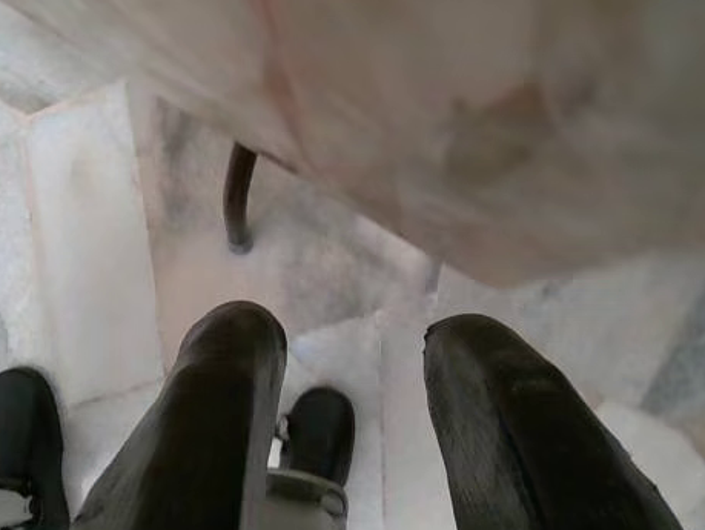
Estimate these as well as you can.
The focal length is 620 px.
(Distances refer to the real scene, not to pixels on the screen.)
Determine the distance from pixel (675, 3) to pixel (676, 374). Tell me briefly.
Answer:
approx 61.3 centimetres
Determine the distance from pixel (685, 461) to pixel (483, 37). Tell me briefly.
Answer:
approx 63.1 centimetres
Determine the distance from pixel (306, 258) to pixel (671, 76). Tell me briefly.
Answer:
approx 51.8 centimetres
